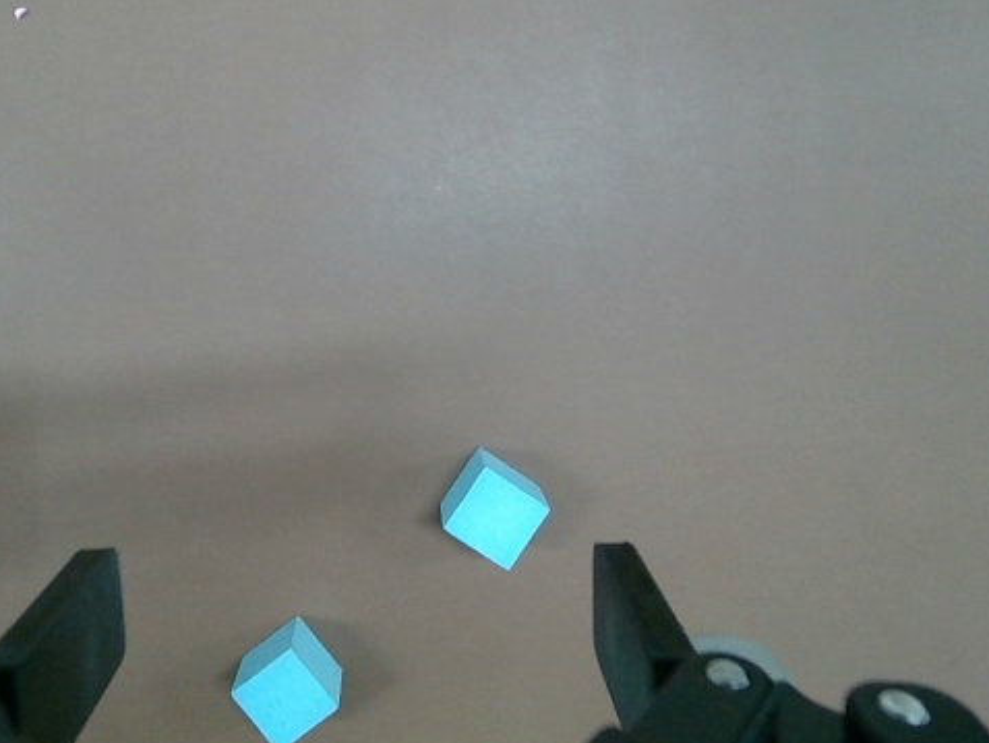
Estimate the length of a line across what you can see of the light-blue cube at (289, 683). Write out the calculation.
Physical size ≈ 7.7 cm
Edge pixels: (248, 717), (329, 652)
Size in the image = √((329 - 248)² + (717 - 652)²) = 104 px
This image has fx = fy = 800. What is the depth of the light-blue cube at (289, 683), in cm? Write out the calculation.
Depth = focal length · physical size / size in the image = 800 · 7.7 / 104 = 59.2 cm
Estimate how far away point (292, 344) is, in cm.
65.7
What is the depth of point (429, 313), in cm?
65.7
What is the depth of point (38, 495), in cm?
66.0
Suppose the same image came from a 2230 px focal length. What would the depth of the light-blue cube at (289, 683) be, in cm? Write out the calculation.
Depth = focal length · physical size / size in the image = 2230 · 7.7 / 104 = 165.1 cm
